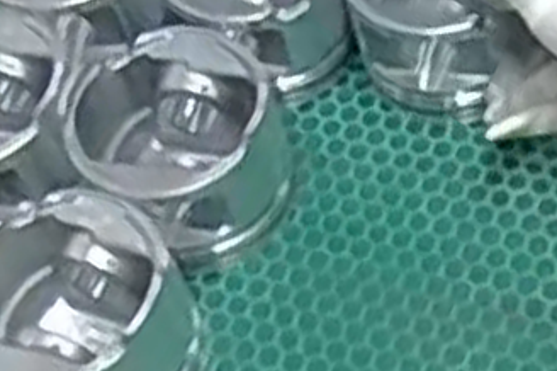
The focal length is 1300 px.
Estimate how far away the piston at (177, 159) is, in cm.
63.0
